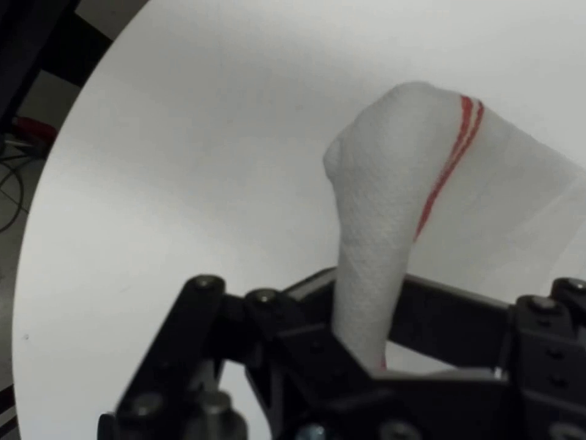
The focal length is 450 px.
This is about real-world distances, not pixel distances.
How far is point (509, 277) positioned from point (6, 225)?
1266mm

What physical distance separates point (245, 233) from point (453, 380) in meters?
0.320

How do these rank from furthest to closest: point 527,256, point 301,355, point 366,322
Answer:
point 527,256, point 366,322, point 301,355

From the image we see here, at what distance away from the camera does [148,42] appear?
0.404 m

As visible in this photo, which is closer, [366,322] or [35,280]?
[366,322]

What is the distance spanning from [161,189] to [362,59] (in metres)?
0.212

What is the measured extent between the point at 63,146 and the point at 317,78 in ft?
0.806

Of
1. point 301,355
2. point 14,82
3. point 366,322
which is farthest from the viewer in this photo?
point 14,82

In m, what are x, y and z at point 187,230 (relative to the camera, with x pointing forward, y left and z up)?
(0.408, 0.098, -0.010)

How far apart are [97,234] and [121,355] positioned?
11.7 cm

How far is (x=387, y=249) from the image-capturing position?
0.138 m

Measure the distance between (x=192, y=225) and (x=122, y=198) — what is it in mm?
71

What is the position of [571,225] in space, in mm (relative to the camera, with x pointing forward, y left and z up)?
(363, -220, -4)

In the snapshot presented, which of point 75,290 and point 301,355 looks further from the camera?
point 75,290

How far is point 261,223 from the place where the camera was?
401 mm

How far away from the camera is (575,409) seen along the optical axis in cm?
7.9

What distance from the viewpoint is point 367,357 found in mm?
137

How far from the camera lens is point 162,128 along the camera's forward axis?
1.334 feet

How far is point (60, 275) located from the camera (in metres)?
0.421

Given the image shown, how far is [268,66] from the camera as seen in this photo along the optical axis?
39.5 centimetres

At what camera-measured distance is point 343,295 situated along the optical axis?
0.456 ft

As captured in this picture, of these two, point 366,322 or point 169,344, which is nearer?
point 169,344

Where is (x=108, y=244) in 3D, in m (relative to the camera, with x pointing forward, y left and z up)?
(0.416, 0.173, -0.023)
